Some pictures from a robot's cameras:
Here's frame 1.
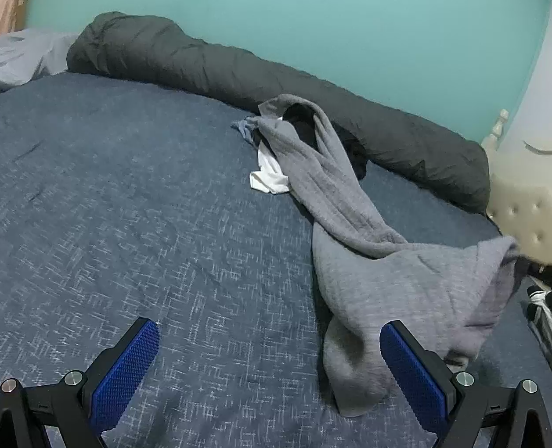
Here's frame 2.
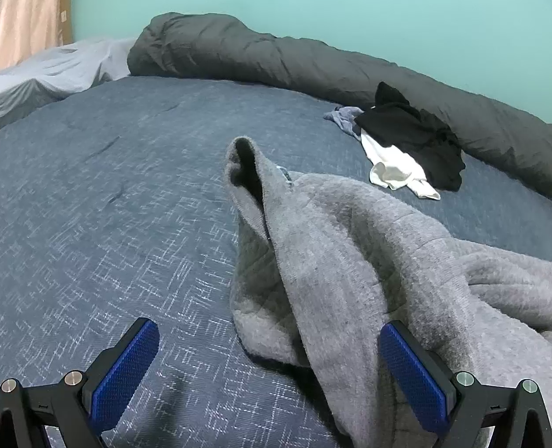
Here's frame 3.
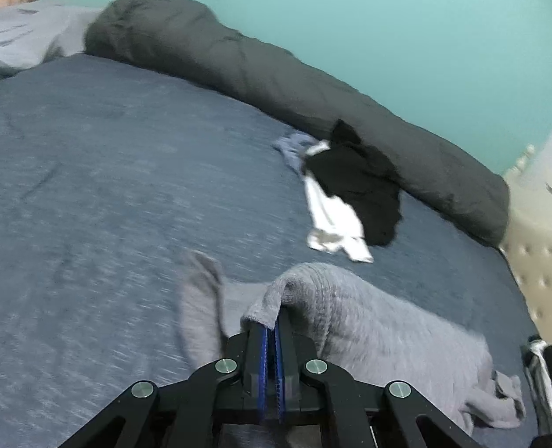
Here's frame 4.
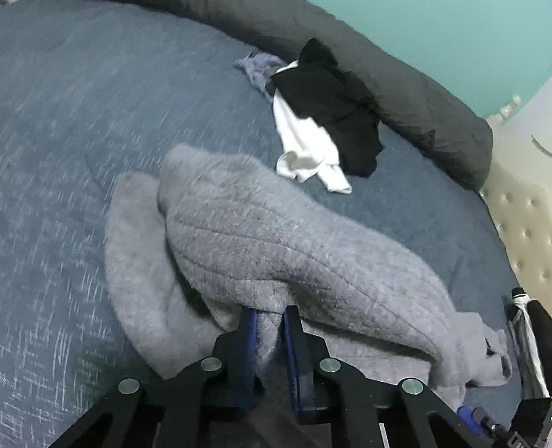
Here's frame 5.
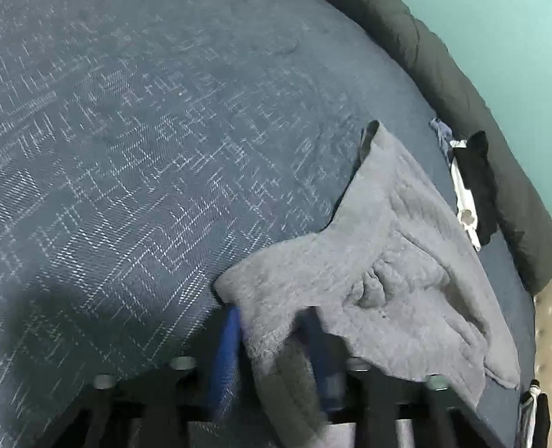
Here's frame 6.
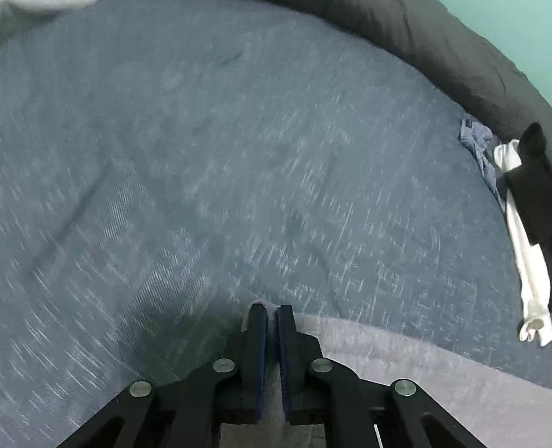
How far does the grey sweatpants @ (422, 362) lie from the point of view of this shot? 5.0 in from the camera.
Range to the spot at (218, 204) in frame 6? I'd say 6.4 in.
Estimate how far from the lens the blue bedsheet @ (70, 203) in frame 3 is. 10.4 in.
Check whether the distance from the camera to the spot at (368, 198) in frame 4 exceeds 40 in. No
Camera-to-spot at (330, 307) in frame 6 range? It's roughly 5.9 in from the lens.
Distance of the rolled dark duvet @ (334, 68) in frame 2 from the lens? Roughly 27.6 in.
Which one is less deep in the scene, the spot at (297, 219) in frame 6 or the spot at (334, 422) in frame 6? The spot at (334, 422) in frame 6 is the nearer one.
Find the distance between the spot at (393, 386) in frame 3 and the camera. It's 2.4 in away.
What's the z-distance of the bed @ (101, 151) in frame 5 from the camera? 4.5 in.
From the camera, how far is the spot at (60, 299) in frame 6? Its depth is about 4.1 in.
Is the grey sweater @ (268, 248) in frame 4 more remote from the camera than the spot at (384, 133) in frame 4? No
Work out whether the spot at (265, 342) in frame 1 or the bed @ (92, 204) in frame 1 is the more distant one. The bed @ (92, 204) in frame 1 is the farther one.
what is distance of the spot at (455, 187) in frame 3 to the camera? The depth is 33.7 in.
